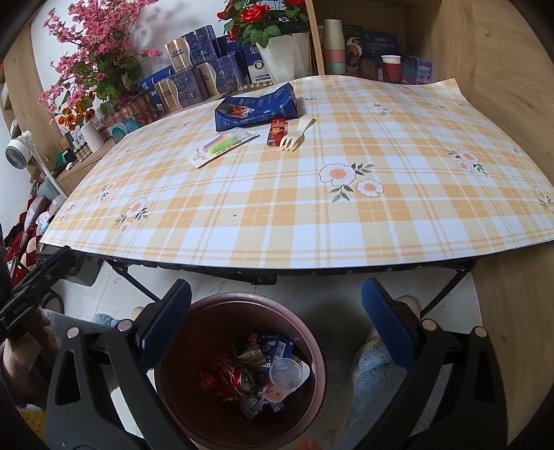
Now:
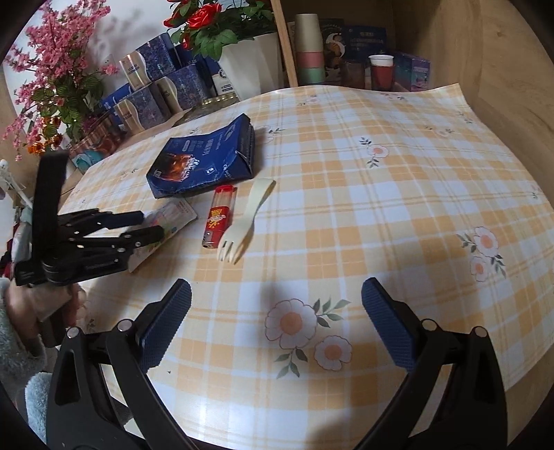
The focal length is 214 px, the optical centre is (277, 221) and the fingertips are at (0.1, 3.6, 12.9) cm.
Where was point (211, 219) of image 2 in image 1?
[272, 131]
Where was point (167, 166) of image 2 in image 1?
[229, 109]
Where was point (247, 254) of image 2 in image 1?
[301, 147]
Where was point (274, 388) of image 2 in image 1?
[331, 208]
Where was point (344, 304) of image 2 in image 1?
[371, 166]
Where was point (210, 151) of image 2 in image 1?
[263, 104]
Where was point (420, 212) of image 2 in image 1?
[416, 135]
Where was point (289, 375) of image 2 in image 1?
[341, 200]
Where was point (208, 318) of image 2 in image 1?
[274, 177]
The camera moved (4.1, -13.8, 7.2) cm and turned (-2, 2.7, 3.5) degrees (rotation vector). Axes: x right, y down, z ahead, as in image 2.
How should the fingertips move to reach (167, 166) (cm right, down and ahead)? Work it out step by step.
In image 1: (229, 109)
Lens distortion: too large to triangulate
Estimated depth ≈ 27.6 cm
Right of the camera ≈ -16.1 cm
Down from the camera ≈ -8.1 cm
Offset = (right, down, depth) - fingertips = (-16.1, -8.1, 27.6) - (0.1, 3.6, 12.9) = (-16.2, -11.7, 14.7) cm
Between the fingers? no
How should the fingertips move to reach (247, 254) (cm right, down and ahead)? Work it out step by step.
In image 1: (301, 147)
Lens distortion: small
With the camera's turn undone = (301, 147) rotated by (2, -2.7, -3.5) degrees = (286, 138)
Disparity in y = 138 - 254 = -116 px
Pixels from centre = 138 - 221 = -83 px
Depth = (focal length × move down - pixels from centre × move ahead) / disparity = (214 × (-13.8) - (-83) × 7.2) / (-116) = (-2953.2 - (-597.6)) / (-116) = -2355.6 / (-116) = 20.3 cm
Right of the camera = (x - centre x) × depth / focal length = (247 - 277) × 20.3 / 214 = -2.8 cm
Down from the camera = (y - centre y) × depth / focal length = (254 - 221) × 20.3 / 214 = 3.1 cm
Offset = (right, down, depth) - fingertips = (-2.8, 3.1, 20.3) - (0.1, 3.6, 12.9) = (-2.9, -0.5, 7.4) cm
Between the fingers? no
